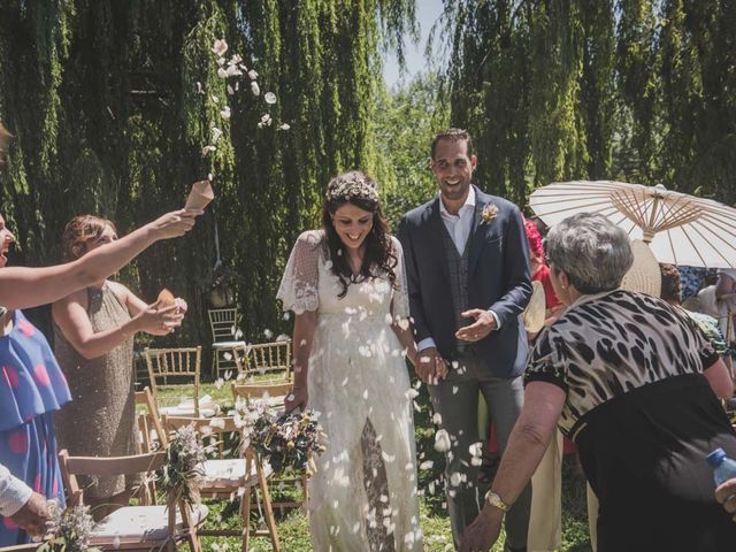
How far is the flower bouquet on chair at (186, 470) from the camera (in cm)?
306.4
